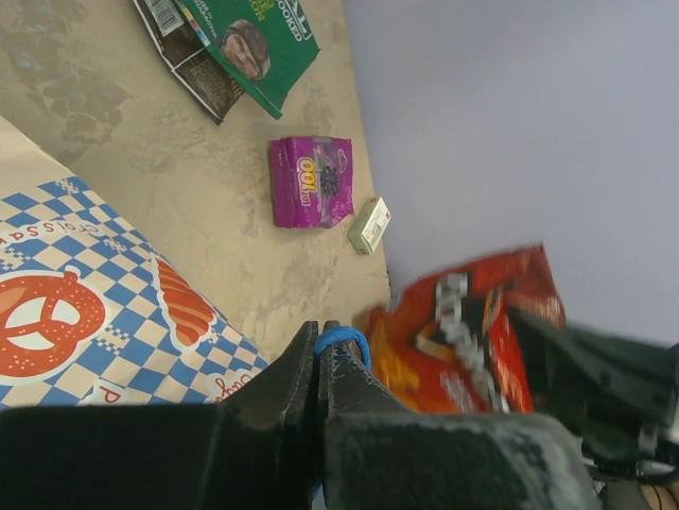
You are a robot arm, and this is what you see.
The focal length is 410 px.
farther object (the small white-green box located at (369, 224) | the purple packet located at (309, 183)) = The small white-green box.
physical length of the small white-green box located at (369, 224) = 11.8 cm.
